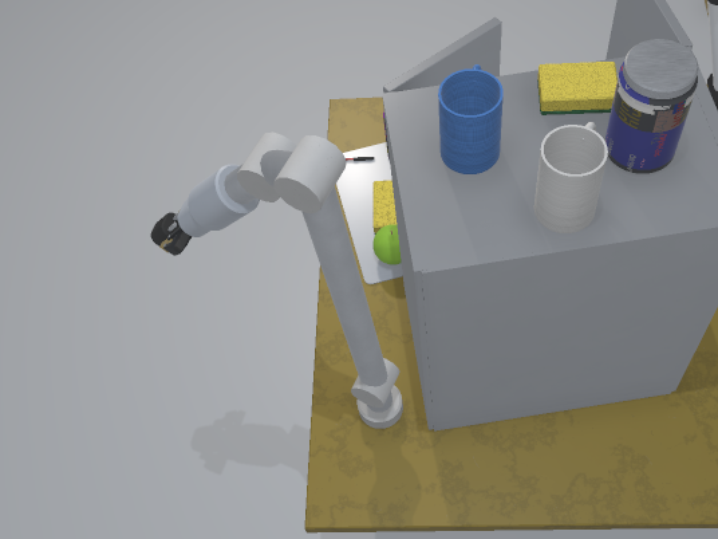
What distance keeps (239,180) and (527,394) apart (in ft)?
1.897

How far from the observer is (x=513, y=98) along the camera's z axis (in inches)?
45.12

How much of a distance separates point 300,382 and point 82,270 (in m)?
0.720

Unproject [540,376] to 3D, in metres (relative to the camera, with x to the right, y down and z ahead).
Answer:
(0.270, 0.158, 1.302)

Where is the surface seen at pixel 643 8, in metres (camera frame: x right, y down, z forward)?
(0.403, -0.369, 1.256)

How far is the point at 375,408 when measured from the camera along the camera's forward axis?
1.411 m

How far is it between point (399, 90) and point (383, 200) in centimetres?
48.4

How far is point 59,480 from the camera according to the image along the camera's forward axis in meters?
2.147

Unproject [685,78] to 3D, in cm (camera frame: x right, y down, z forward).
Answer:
(35.1, -20.5, 94.8)

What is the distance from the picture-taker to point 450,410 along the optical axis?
1.371m

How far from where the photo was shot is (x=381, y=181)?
5.512ft

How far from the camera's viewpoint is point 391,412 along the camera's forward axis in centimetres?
142.4

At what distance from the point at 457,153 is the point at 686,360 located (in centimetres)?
53.4

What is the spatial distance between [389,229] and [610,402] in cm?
48.2

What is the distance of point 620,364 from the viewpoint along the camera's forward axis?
130.1cm

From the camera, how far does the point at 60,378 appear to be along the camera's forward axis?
2295 mm

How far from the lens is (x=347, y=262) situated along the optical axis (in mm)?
1073
